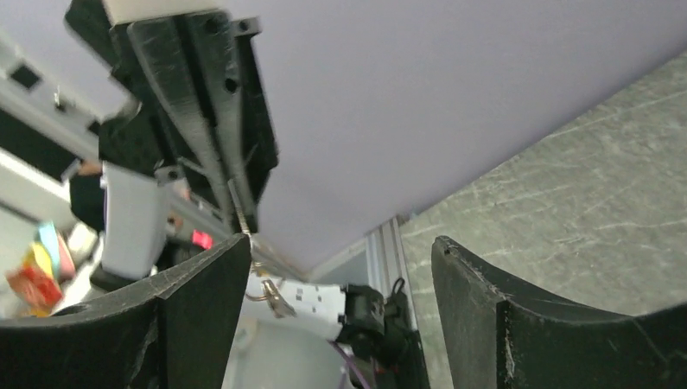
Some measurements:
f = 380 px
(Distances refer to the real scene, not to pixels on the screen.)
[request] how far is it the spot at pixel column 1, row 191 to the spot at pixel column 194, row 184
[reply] 3544 millimetres
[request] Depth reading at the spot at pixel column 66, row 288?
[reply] 2558 millimetres
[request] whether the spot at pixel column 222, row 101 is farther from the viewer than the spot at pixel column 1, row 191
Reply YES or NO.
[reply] NO
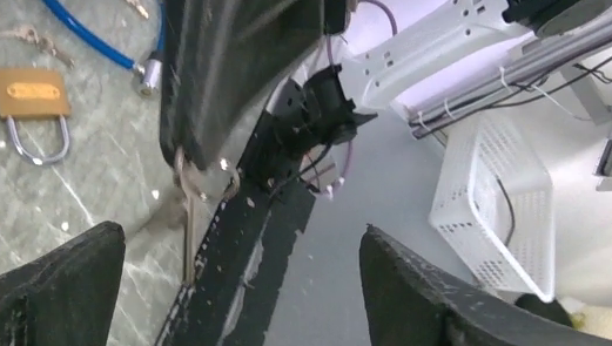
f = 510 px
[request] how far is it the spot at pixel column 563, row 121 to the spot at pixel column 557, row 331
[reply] 1124 millimetres
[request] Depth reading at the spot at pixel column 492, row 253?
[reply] 879 millimetres
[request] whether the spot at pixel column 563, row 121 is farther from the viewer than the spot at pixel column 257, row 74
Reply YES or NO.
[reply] YES
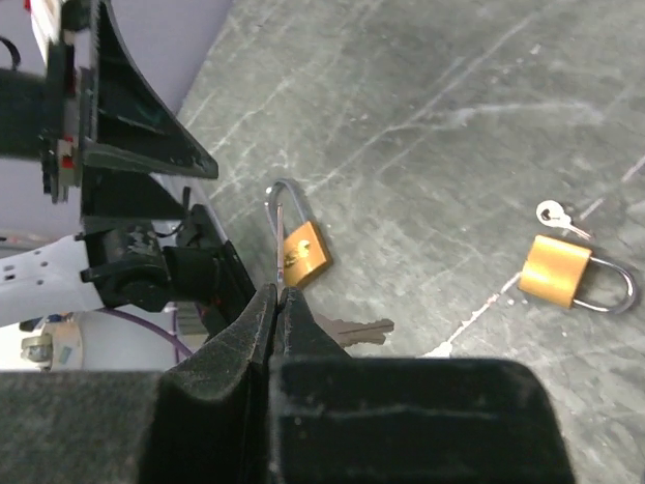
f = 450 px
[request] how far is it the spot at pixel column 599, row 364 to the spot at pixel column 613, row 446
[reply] 43 millimetres
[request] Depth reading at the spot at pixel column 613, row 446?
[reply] 253 millimetres
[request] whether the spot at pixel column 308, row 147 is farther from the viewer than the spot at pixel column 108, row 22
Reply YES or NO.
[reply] YES
